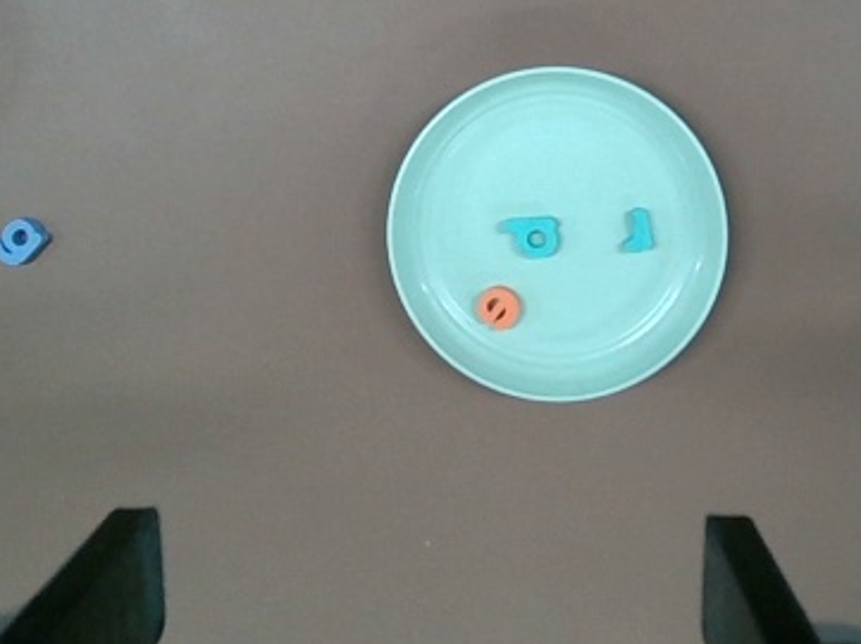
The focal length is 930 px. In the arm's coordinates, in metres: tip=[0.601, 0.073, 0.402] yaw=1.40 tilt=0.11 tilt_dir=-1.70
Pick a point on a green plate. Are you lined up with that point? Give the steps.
Green plate: pixel (561, 234)
Spot straight below the gripper: (547, 219)
Offset right in the image ≈ 0.008 m
Offset up in the image ≈ -0.010 m
Image right, in the arm's axes = (cos(yaw), sin(yaw)) = (cos(1.40), sin(1.40)) = (0.170, 0.985)
Image up, in the arm's axes = (-sin(yaw), cos(yaw)) = (-0.985, 0.170)
Move = offset right × image right + offset up × image up = 0.008 × (0.170, 0.985) + (-0.010) × (-0.985, 0.170) = (0.011, 0.006) m
Target = tip + move = (0.601, 0.073) + (0.011, 0.006) = (0.612, 0.079) m
Length of the move = √(0.011² + 0.006²) = 0.013 m
Lined up (within 0.02 m)? 0.013 < 0.02, so yes
